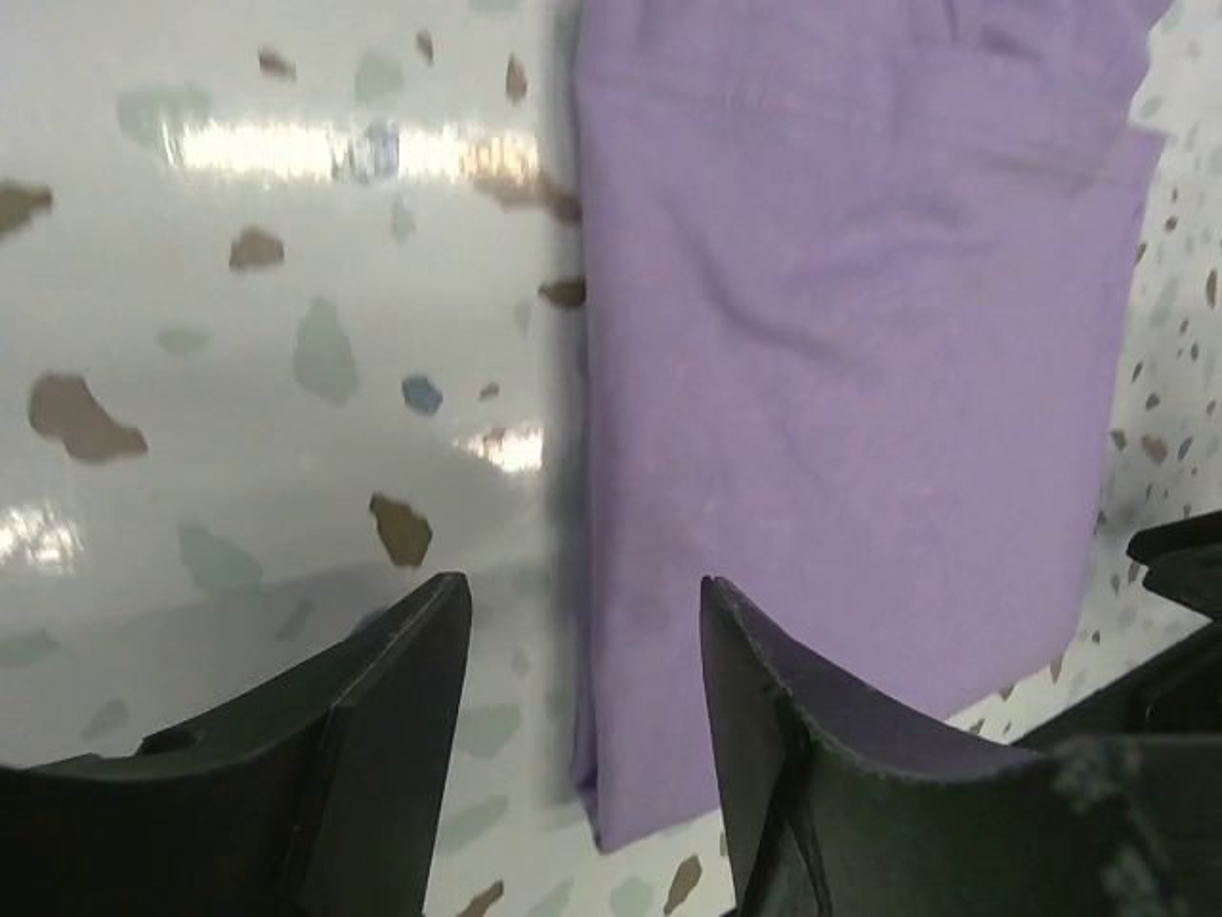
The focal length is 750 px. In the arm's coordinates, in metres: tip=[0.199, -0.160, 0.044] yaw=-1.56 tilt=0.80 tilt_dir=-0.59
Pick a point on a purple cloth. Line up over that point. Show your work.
Purple cloth: pixel (863, 209)
Spot straight below the gripper: (506, 535)
Error right in the picture ≈ 0.104 m
Error up in the picture ≈ 0.083 m
Picture right, in the arm's axes = (cos(yaw), sin(yaw)) = (cos(-1.56), sin(-1.56)) = (0.011, -1.000)
Picture up, in the arm's axes = (-sin(yaw), cos(yaw)) = (1.000, 0.011)
Move = error right * picture right + error up * picture up = 0.104 * (0.011, -1.000) + 0.083 * (1.000, 0.011) = (0.084, -0.103) m
Goal = tip + move = (0.199, -0.160) + (0.084, -0.103) = (0.283, -0.263) m
Distance to move = sqrt(0.084^2 + (-0.103)^2) = 0.133 m
Lined up before the move (within 0.02 m)? 0.133 >= 0.02, so no
